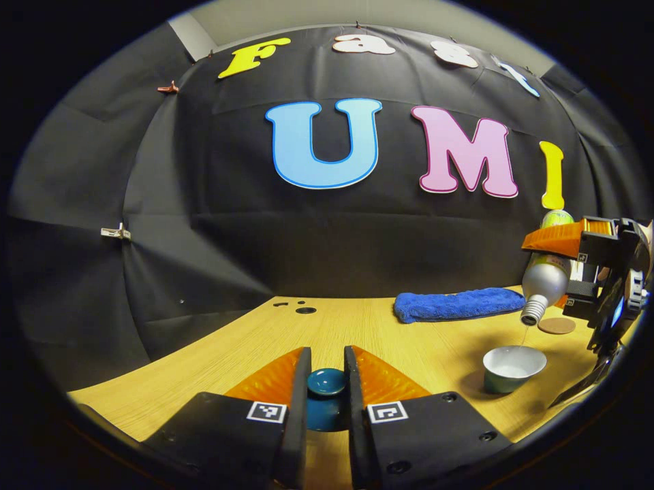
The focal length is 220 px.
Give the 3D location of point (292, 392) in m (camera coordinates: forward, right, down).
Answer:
(0.079, -0.016, 0.078)

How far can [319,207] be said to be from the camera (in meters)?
0.591

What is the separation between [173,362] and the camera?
218 millimetres

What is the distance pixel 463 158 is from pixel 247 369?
29.98 inches

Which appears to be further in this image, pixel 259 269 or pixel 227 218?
pixel 259 269

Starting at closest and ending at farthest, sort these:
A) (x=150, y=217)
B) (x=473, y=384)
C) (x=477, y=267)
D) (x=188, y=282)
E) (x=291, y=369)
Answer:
1. (x=291, y=369)
2. (x=473, y=384)
3. (x=150, y=217)
4. (x=188, y=282)
5. (x=477, y=267)

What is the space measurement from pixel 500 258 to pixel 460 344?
18.50 inches

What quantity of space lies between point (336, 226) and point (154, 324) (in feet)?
2.068

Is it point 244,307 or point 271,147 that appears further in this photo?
point 244,307

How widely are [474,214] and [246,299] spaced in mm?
781

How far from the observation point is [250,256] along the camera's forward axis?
63.5cm

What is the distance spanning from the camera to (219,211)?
0.589 meters

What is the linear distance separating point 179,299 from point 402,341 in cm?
59.6

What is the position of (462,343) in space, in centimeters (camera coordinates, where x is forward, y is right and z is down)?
(29.3, 24.1, 19.6)

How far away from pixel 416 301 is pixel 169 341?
2.427ft

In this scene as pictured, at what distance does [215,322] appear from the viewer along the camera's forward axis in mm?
593

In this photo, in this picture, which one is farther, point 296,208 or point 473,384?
point 296,208

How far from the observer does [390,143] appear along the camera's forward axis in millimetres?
534

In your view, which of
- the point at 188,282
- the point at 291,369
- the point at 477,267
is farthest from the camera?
the point at 477,267

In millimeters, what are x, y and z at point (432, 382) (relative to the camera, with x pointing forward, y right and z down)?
(202, 135, 198)

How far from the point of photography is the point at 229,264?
626mm

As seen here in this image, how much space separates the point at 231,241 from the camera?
61.3 centimetres

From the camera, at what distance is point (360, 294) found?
25.85 inches
